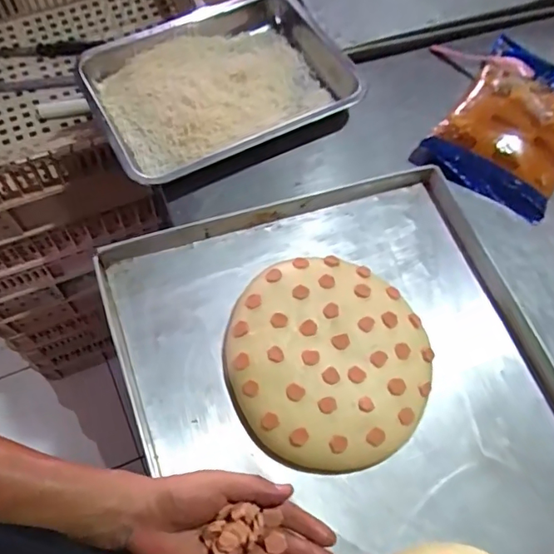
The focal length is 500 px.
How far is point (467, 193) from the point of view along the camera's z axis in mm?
701

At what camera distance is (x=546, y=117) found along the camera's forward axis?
0.706 meters

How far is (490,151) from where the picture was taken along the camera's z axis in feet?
2.325

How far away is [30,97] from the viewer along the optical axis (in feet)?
2.910

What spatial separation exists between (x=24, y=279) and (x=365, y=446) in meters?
0.766

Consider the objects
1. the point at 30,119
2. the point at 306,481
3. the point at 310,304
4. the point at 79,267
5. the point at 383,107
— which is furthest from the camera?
the point at 79,267

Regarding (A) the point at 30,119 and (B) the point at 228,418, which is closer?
(B) the point at 228,418

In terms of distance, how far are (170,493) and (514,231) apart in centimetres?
54.7

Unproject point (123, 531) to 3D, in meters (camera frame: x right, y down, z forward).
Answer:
(-0.121, 0.201, 0.374)

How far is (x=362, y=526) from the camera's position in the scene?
506 mm

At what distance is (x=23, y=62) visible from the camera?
933 millimetres

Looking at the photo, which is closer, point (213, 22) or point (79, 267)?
point (213, 22)

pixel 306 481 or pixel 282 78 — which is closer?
pixel 306 481

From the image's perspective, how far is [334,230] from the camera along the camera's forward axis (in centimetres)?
66.4

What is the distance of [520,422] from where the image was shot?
56.6cm

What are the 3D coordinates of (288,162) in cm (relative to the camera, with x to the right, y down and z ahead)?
(1.4, -15.3, 70.4)

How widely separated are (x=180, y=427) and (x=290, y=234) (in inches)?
10.92

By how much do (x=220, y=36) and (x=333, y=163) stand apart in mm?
299

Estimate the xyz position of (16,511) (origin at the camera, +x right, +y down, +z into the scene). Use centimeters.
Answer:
(-19.5, 17.6, 35.1)

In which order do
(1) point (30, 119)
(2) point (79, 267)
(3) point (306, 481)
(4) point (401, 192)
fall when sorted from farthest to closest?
1. (2) point (79, 267)
2. (1) point (30, 119)
3. (4) point (401, 192)
4. (3) point (306, 481)

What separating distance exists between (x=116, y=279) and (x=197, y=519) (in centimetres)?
31.6

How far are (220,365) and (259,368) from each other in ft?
0.148

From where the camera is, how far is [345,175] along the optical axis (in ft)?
2.331
